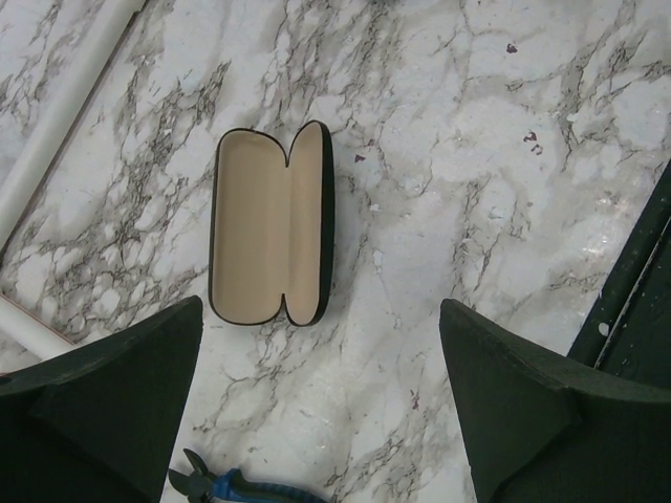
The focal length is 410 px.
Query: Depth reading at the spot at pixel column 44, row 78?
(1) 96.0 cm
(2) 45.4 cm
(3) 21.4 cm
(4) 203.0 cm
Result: (2)
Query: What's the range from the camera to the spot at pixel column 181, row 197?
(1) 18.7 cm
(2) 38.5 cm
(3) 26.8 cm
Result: (2)
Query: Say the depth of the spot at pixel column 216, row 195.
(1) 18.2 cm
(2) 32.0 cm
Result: (2)
